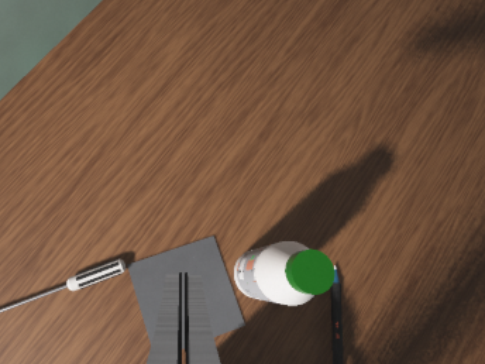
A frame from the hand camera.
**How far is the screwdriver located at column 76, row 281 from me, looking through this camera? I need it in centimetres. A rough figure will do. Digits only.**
34

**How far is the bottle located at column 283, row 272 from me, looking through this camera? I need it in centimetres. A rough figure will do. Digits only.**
28

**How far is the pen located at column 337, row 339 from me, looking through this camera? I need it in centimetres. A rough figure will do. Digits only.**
39

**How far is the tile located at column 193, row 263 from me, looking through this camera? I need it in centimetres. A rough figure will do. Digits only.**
38

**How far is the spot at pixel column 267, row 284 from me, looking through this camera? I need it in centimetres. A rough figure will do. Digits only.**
29

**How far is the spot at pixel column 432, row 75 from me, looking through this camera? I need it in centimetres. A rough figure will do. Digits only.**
51

